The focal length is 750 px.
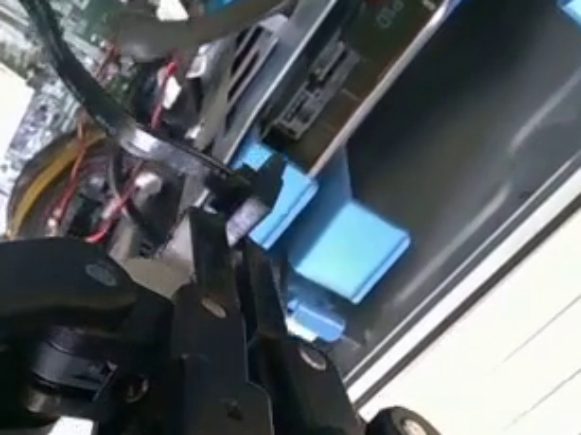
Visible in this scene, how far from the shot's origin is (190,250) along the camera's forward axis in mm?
136

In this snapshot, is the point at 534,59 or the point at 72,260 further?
the point at 534,59

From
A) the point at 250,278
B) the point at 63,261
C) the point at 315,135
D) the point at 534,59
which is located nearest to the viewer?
the point at 63,261

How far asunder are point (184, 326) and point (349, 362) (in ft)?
0.438

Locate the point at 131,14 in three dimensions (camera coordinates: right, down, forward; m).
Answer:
(-0.066, -0.083, 0.310)

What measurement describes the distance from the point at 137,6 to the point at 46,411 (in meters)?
0.239

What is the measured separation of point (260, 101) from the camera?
200 millimetres

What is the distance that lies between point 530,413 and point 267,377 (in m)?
0.370

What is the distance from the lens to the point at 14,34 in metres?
0.314

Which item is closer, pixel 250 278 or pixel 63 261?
pixel 63 261

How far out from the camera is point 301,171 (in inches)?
7.93

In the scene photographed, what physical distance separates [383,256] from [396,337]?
0.024 m

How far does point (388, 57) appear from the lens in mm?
188

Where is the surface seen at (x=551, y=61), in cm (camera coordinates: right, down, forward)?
(7.4, -4.4, 23.1)

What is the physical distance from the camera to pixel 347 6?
0.187 meters

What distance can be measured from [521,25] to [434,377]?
0.788ft

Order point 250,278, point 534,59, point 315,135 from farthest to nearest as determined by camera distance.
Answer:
1. point 534,59
2. point 315,135
3. point 250,278

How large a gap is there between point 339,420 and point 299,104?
0.103 m

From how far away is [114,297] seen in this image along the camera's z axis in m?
0.105

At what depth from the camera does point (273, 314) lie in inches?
5.34

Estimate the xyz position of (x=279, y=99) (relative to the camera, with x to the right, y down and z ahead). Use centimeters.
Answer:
(-0.3, -3.0, 19.6)

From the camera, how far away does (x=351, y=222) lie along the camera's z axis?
0.678 feet
